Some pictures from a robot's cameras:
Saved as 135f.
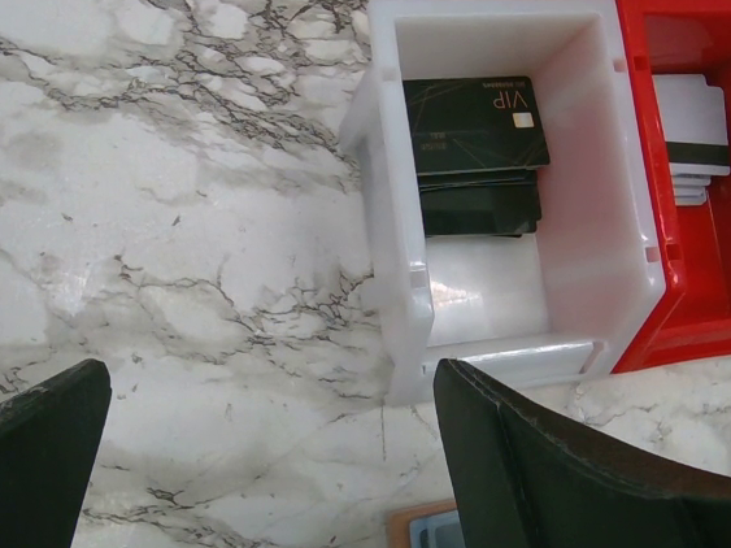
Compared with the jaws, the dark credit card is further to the right in the image.
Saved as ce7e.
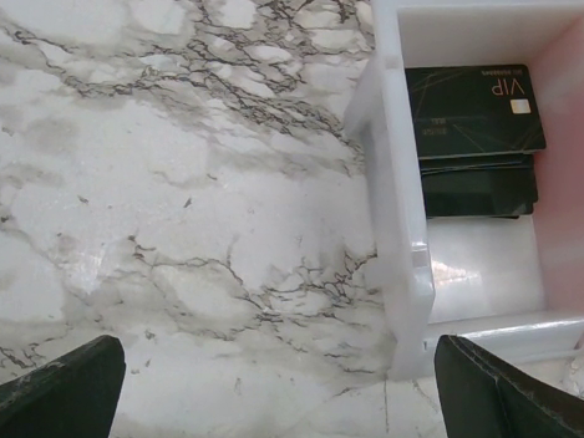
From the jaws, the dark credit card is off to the right as seen in the photo.
